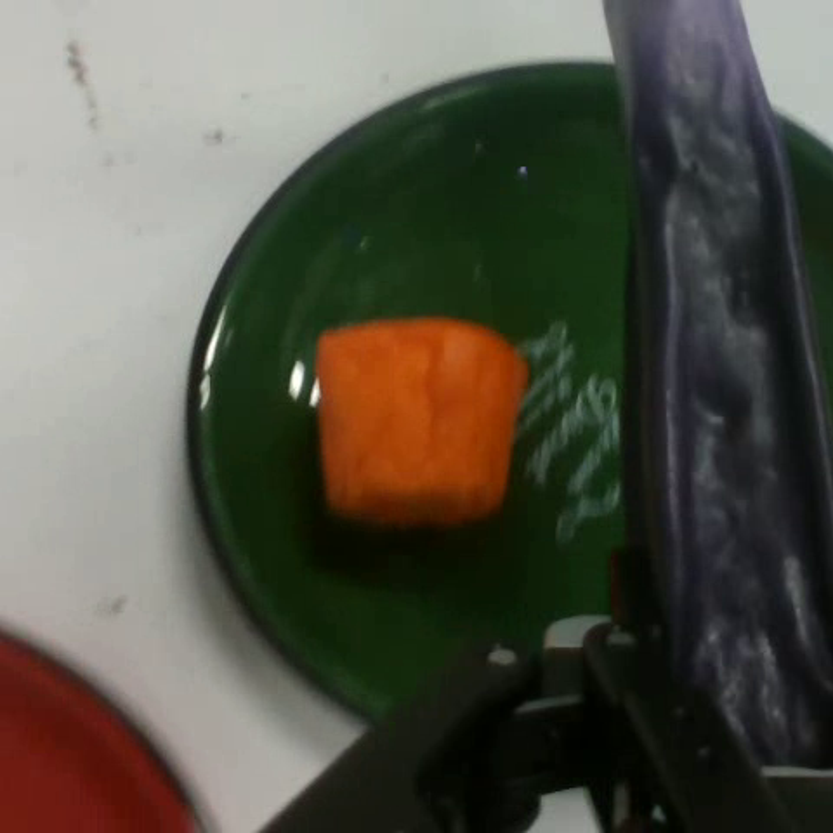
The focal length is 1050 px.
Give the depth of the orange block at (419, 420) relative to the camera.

Estimated at 0.277 meters.

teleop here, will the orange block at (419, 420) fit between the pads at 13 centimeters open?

yes

